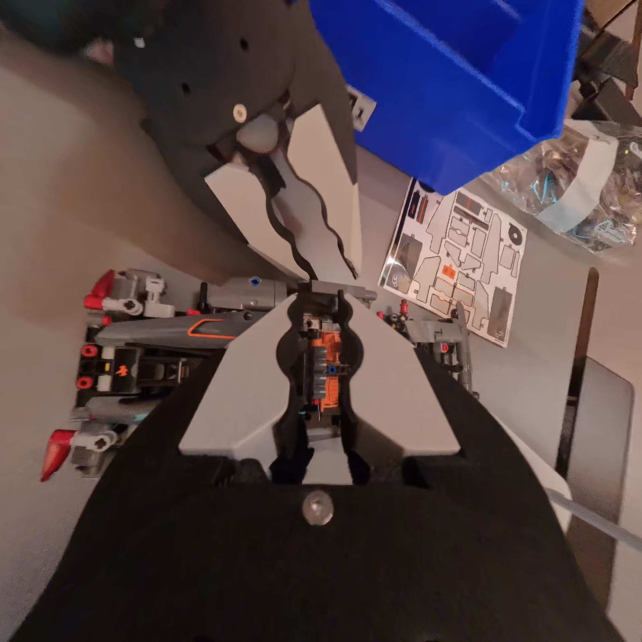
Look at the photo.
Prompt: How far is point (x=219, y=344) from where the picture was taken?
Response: Somewhere near 146 mm.

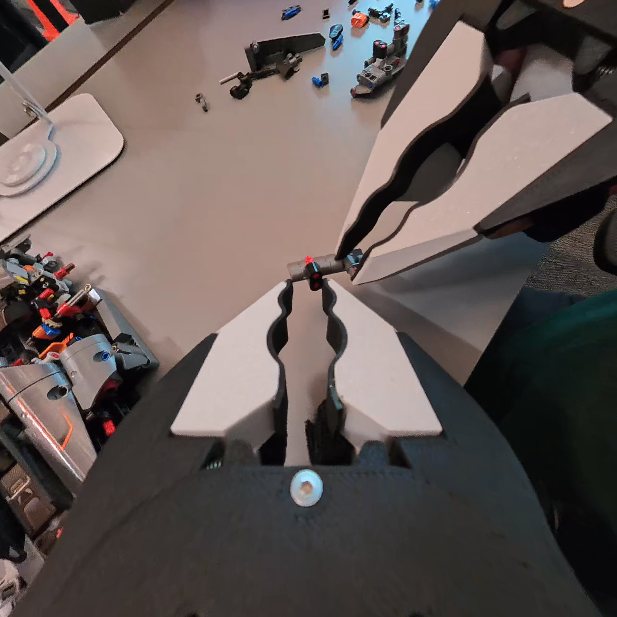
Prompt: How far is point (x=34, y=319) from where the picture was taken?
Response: Somewhere near 200 mm.

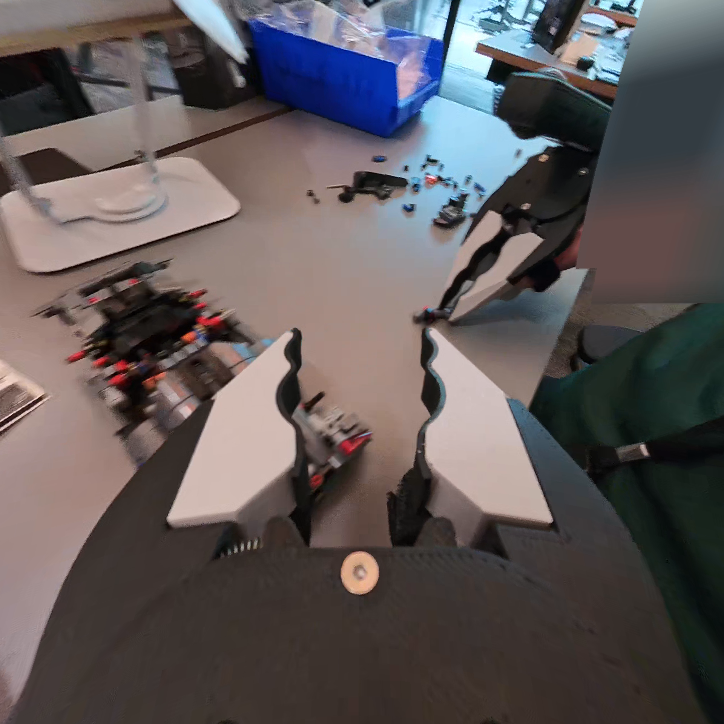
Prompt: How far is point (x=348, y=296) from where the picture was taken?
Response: Somewhere near 327 mm.

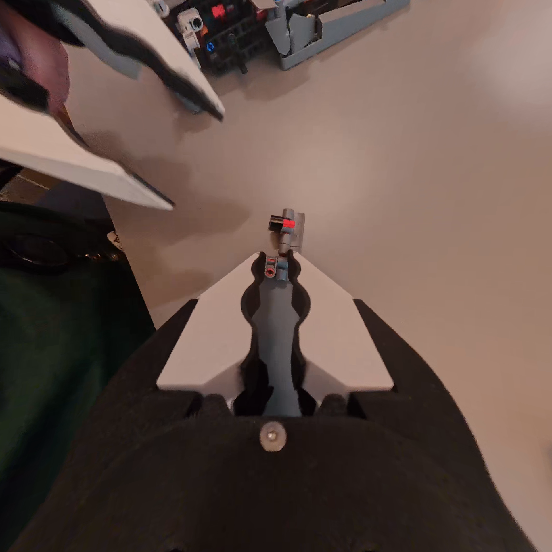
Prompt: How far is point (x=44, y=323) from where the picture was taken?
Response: Somewhere near 137 mm.

